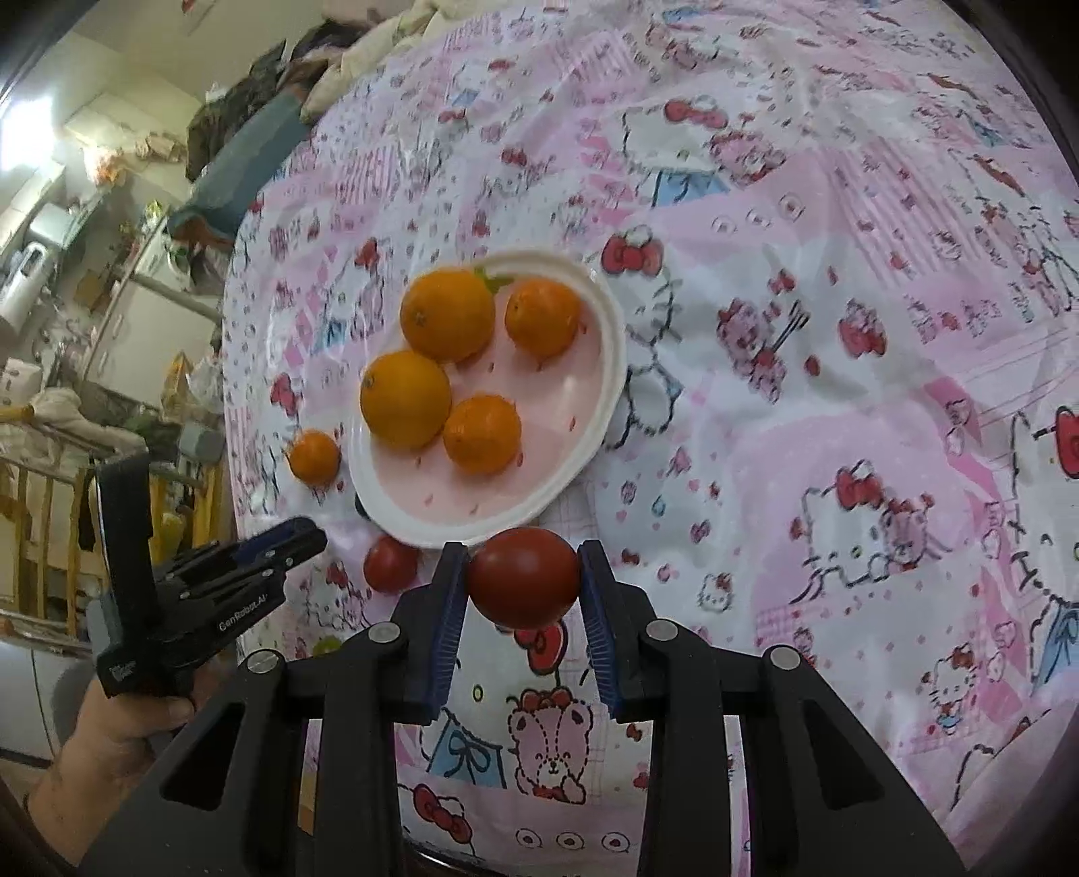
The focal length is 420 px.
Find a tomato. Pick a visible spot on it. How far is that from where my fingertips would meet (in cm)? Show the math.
Where the fingertips would meet: at (526, 564), depth: about 12.9 cm
Tomato: at (522, 579), depth: about 10.3 cm
Ahead = object depth - fingertip depth = 10.3 - 12.9 = -2.6 cm
Right of the fingertips: about -0.1 cm
Down from the fingertips: about -0.3 cm
Total distance = sqrt(ahead^2 + right^2 + down^2) = sqrt((-2.6)^2 + (-0.1)^2 + (-0.3)^2) = 2.6 cm
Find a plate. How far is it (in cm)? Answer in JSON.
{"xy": [413, 494], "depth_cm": 25.5}
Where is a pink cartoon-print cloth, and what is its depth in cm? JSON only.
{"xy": [826, 211], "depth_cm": 15.7}
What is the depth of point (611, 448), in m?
0.207
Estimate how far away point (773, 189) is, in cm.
17.7
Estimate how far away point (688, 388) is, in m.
0.190
